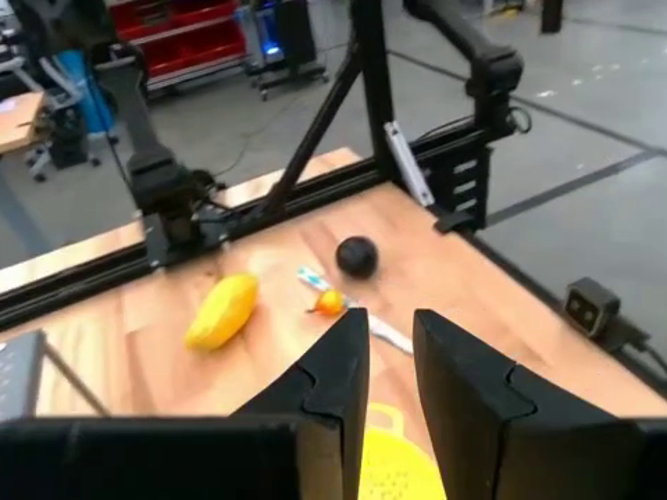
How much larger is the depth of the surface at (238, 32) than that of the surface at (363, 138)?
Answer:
1.3 m
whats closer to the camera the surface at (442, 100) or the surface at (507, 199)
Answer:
the surface at (507, 199)
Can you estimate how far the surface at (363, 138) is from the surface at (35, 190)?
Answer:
2.3 m
